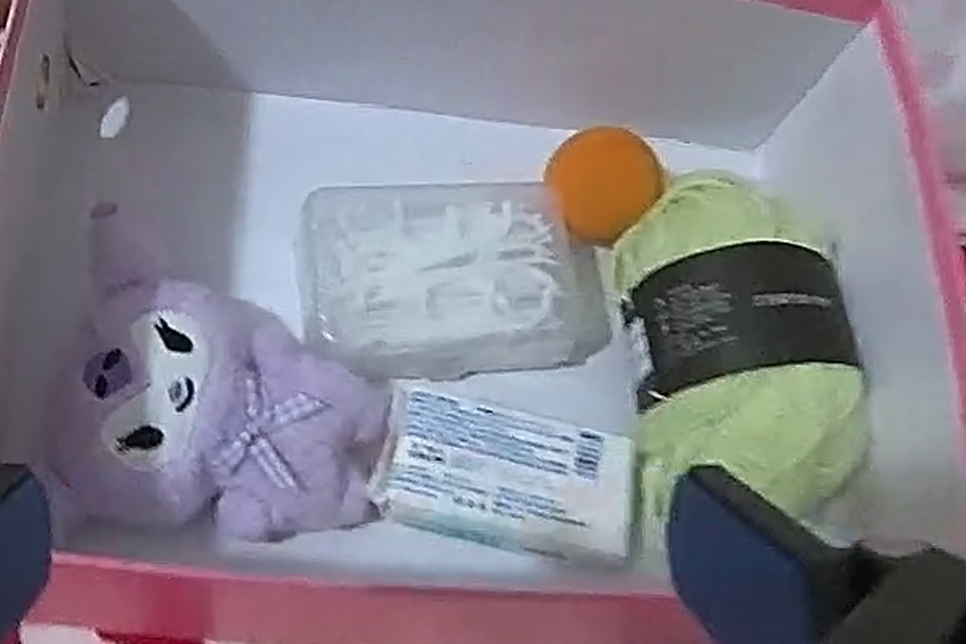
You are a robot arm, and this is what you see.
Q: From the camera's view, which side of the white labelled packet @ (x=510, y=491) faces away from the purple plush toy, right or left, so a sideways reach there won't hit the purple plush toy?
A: right
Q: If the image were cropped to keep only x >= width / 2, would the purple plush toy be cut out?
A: yes
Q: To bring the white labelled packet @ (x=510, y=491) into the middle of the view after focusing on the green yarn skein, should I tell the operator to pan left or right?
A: left
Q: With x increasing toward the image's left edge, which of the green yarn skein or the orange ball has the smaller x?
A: the green yarn skein
